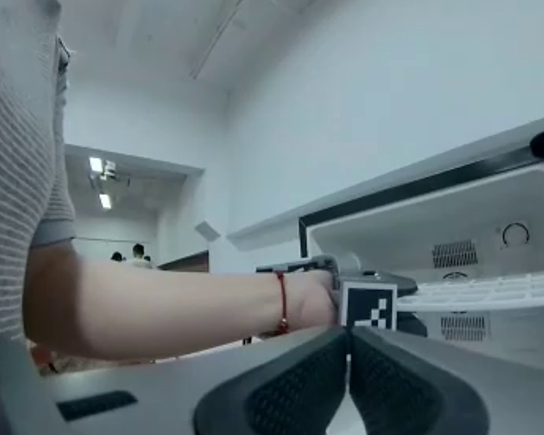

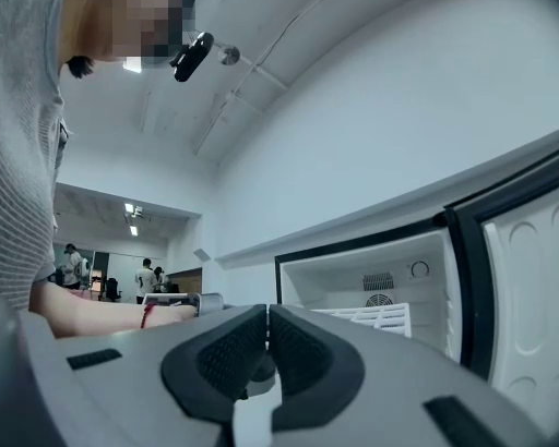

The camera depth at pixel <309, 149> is 123 cm.
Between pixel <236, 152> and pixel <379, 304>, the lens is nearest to pixel <379, 304>.
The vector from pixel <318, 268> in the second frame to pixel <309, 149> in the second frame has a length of 104 cm.
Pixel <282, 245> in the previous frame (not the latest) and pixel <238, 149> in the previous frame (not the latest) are 107 cm apart.
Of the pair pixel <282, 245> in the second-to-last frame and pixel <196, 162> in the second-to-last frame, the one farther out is pixel <196, 162> in the second-to-last frame.
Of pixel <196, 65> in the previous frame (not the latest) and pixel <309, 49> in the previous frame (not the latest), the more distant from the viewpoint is pixel <196, 65> in the previous frame (not the latest).
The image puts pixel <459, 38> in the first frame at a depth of 62 cm.
